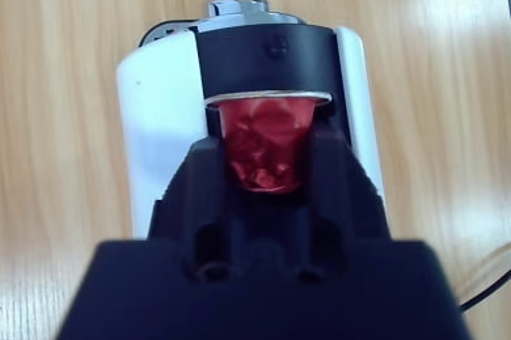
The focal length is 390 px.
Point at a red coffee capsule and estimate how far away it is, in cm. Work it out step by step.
Pixel: (264, 147)
Opposite edges: (270, 94), (270, 194)
Apparent size = 194 - 94 = 100 px
Actual size: about 3.0 cm
Depth = focal length * actual size / apparent size = 390 * 3.0 / 100 = 11.7 cm
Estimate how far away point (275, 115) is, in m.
0.116
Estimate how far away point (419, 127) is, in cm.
39.4
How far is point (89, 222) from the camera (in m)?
0.306
